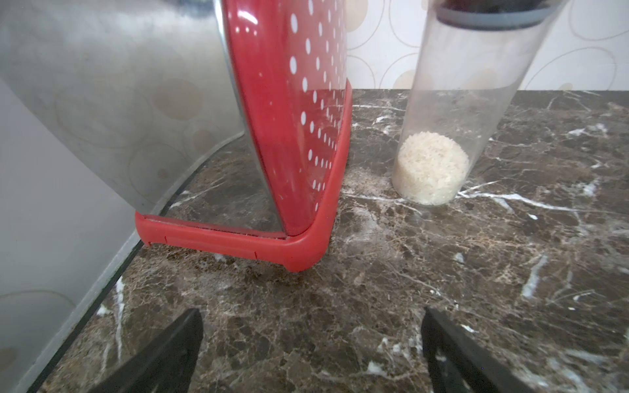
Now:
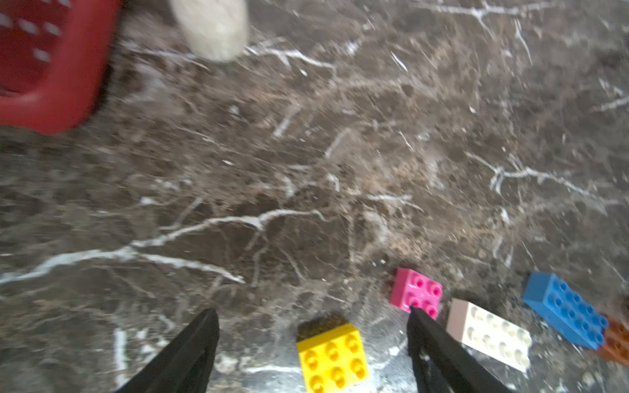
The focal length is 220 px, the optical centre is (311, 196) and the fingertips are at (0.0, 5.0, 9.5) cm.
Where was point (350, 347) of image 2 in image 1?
out of view
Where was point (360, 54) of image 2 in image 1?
[605, 195]
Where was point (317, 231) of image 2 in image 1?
out of view
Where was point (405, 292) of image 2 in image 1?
out of view
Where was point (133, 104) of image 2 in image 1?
[353, 244]
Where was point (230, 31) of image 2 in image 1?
[457, 180]
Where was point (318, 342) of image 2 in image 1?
out of view
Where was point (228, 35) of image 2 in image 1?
[455, 184]
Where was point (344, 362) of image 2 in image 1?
out of view
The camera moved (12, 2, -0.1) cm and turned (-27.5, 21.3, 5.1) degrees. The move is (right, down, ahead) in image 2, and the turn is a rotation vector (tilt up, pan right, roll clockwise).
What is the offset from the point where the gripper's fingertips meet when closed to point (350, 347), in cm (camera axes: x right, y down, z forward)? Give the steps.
Match in image 1: out of view, so can't triangulate
Depth ≈ 16.5 cm
Right of the camera ≈ 2.9 cm
Down from the camera ≈ 10.6 cm
From the fingertips = (right, down, depth) − fingertips = (2.9, 10.6, 16.5) − (0.0, 5.0, 9.5) = (2.9, 5.6, 7.0) cm
Between the fingers? no
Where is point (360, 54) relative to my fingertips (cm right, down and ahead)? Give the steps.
Match in image 1: (605, 195)
Lens distortion: small
Without the rotation = (605, 195) rotated by (27.5, -21.3, -5.1) degrees = (464, 80)
Disparity in x = 464 − 360 = 104 px
Pixels from centre = 464 − 311 = 153 px
Depth = (focal length × move right − pixels from centre × move ahead) ÷ disparity = (220 × 12 − 153 × (-0.1)) ÷ 104 = (2640 − (-15.3)) ÷ 104 = 2655.3 ÷ 104 = 25.5 cm
Right of the camera ≈ 5.7 cm
Down from the camera ≈ -15.3 cm
From the fingertips = (right, down, depth) − fingertips = (5.7, -15.3, 25.5) − (0.0, 5.0, 9.5) = (5.7, -20.3, 16.0) cm
Between the fingers? no
